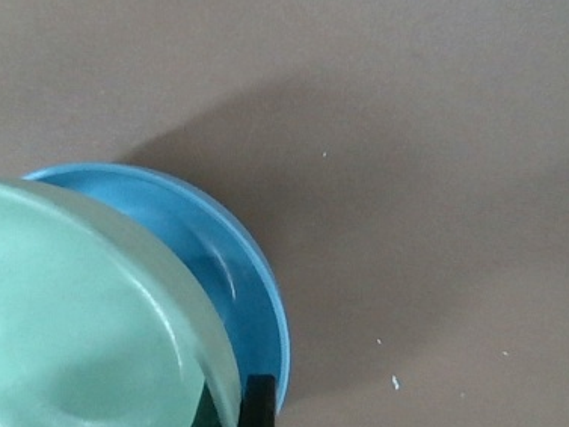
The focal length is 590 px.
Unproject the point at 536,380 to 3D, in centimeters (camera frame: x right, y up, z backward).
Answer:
(10.7, -7.1, -25.0)

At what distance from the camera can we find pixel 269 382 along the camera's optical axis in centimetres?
15.5

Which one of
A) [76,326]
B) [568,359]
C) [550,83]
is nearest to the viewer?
[76,326]

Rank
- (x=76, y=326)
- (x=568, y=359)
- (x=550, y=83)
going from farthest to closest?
1. (x=568, y=359)
2. (x=550, y=83)
3. (x=76, y=326)

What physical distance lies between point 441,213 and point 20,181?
160 millimetres

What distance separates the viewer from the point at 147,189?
0.212 m

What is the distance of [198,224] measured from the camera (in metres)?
0.218

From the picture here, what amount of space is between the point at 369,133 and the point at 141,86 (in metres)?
0.095

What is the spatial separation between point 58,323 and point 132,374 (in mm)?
29

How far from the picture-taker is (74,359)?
0.191m

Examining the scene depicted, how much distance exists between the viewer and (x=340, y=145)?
23.5 cm

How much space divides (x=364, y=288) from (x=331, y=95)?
0.082 meters

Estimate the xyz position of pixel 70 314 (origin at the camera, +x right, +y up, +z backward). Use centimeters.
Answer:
(-6.9, -3.2, -18.8)

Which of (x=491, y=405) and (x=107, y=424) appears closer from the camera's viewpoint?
(x=107, y=424)

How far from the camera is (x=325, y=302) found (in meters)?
0.253

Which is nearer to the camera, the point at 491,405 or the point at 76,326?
the point at 76,326

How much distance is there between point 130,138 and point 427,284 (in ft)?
0.456

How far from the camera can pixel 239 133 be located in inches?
9.37

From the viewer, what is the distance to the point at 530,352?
0.811 ft

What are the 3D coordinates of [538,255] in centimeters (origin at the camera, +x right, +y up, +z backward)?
(10.2, -1.7, -23.7)

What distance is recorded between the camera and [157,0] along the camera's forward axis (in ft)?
0.750

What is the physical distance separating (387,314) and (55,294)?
135mm
